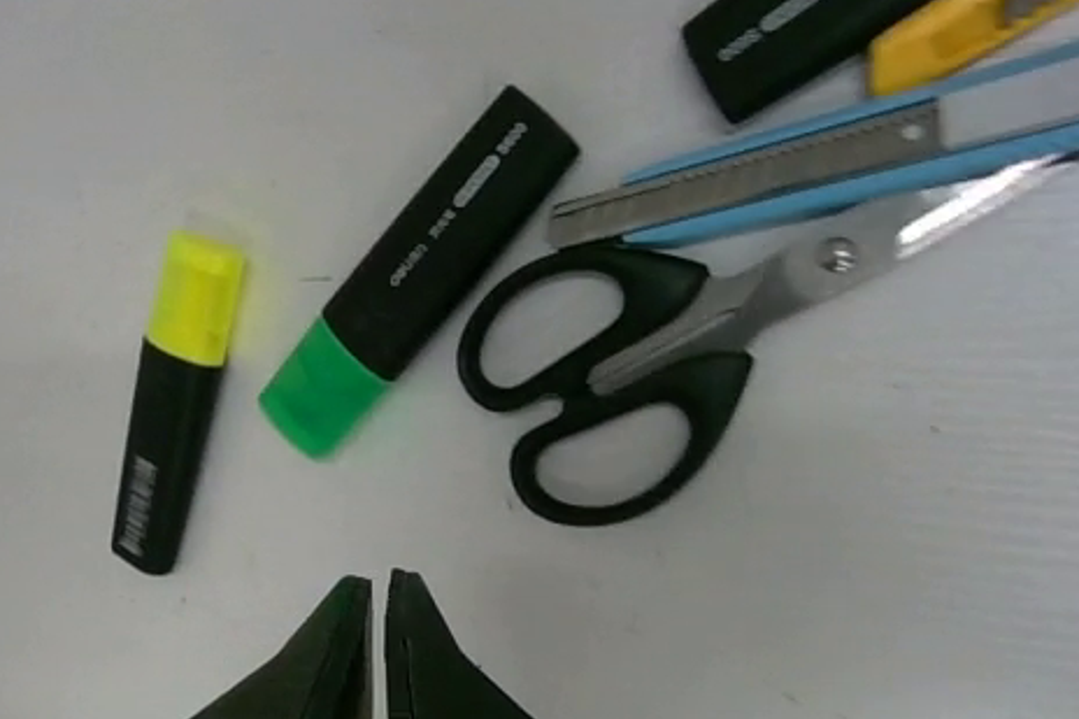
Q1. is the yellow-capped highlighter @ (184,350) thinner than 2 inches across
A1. Yes.

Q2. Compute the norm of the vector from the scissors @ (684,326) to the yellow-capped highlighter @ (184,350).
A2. 5.4 inches.

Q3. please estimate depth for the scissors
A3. 8.0 inches.

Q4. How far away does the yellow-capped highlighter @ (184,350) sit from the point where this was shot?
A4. 10.3 inches.

